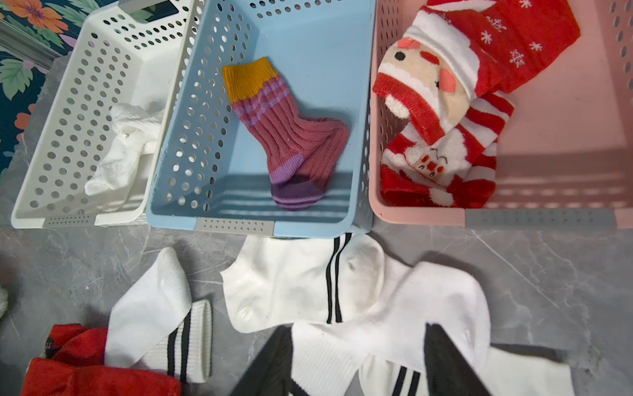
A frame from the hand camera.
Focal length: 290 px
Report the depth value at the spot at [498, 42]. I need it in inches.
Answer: 9 inches
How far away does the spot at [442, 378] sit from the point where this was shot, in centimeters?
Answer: 7 centimeters
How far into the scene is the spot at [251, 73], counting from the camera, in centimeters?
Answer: 38 centimeters
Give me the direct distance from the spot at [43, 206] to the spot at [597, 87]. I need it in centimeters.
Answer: 62 centimeters
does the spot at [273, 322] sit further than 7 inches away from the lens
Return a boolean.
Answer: True
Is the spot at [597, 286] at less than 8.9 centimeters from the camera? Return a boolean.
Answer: False
